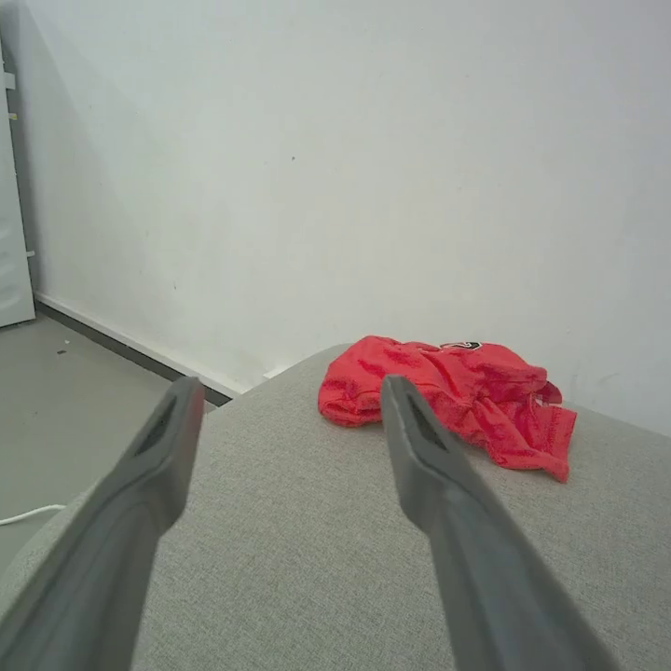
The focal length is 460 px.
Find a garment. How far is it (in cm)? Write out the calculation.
Position in the image: (491, 394)
Opposite edges: (332, 362), (573, 424)
Apparent size = sqrt((573 - 332)**2 + (424 - 362)**2) = 249 px
Real size ~ 21.3 cm
Depth = focal length * real size / apparent size = 460 * 21.3 / 249 = 39.3 cm
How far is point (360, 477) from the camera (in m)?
0.34
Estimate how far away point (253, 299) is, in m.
0.93
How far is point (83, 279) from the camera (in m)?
1.27
